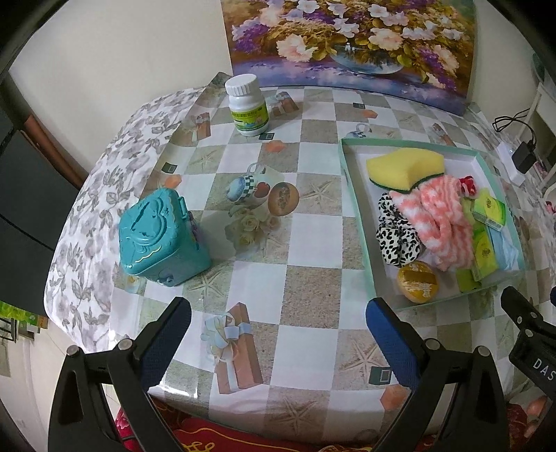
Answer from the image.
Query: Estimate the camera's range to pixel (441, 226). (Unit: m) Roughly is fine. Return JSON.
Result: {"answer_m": 0.17}
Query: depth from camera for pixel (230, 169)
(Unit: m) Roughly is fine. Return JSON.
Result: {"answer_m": 0.31}
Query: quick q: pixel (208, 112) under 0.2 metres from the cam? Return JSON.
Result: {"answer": false}
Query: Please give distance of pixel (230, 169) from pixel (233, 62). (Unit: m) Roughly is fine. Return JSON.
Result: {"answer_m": 0.31}
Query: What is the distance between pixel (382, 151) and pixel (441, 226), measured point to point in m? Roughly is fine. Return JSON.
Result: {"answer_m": 0.16}
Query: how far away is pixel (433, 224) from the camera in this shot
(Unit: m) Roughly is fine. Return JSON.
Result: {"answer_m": 0.18}
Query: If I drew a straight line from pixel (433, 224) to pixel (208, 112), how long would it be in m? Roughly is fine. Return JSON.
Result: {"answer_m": 0.45}
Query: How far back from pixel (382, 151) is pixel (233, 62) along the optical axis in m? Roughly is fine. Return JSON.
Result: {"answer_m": 0.08}
